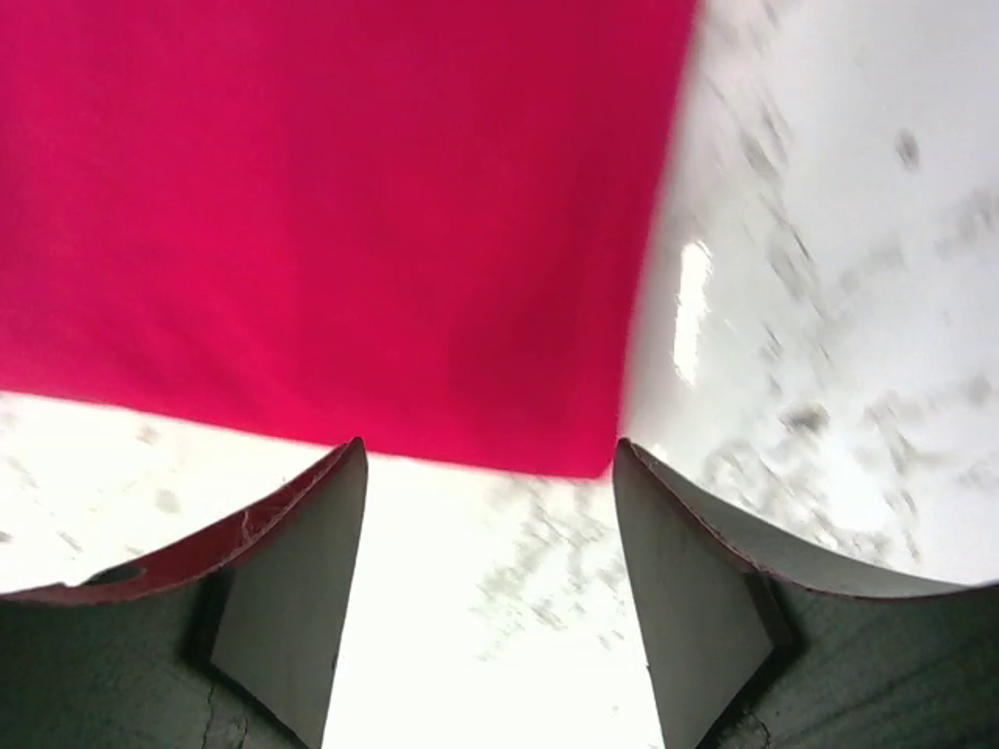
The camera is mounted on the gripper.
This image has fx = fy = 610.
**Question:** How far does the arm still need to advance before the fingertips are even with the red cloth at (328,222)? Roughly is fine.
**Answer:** 9 centimetres

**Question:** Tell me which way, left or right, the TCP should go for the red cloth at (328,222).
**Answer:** left

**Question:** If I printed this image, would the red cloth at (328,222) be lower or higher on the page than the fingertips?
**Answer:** higher

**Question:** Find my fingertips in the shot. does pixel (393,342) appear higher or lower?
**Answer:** higher

